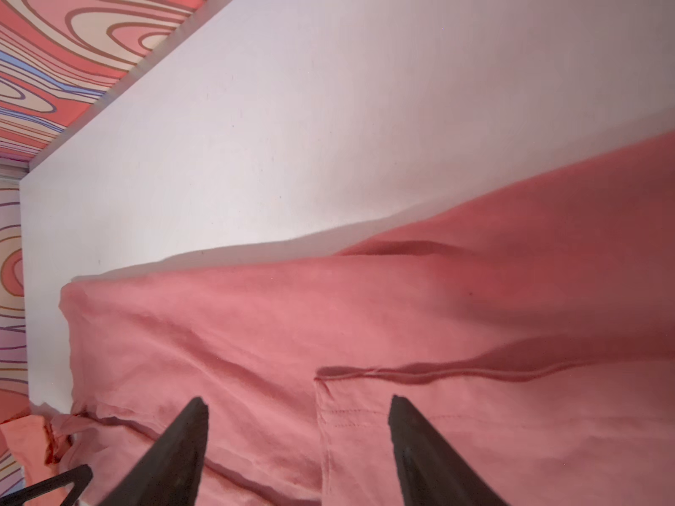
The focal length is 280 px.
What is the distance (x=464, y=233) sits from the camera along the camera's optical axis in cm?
13.3

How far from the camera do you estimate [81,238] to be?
32.9 cm

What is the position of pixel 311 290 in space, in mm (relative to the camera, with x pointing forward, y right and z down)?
(166, -17, 21)

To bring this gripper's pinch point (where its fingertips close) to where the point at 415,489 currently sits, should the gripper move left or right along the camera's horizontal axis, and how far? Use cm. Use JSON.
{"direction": "right", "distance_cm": 3.6}

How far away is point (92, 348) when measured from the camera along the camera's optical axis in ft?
1.030

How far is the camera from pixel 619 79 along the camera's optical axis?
112mm

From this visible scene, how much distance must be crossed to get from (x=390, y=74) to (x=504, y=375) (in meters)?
0.139

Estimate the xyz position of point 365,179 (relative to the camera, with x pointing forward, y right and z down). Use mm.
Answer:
(153, 14, -36)

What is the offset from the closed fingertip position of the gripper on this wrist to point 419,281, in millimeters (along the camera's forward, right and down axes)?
(47, 52, -37)

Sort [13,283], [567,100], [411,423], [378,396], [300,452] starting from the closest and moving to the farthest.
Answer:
[411,423] < [567,100] < [378,396] < [300,452] < [13,283]

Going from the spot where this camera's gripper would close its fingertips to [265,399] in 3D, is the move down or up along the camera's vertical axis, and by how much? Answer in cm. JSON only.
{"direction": "down", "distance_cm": 4.2}

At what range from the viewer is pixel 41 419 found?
0.373m

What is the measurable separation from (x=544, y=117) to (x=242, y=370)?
0.680 feet

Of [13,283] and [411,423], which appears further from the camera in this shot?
[13,283]

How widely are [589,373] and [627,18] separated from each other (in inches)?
4.52

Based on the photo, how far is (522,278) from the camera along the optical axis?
12.5 centimetres

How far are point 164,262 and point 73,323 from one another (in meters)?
0.241

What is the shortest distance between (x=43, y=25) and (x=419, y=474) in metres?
0.416

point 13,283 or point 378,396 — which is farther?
point 13,283

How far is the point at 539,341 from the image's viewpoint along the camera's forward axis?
123 mm

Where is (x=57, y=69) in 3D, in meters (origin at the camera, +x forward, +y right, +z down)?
(0.274, -0.314, -0.194)

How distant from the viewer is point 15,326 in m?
0.463

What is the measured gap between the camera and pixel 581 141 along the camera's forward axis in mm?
116

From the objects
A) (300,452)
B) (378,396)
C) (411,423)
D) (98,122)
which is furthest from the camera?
(98,122)

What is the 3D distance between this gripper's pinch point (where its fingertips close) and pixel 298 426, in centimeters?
9.5

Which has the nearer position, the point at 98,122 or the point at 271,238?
the point at 271,238

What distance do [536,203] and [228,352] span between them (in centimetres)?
19.6
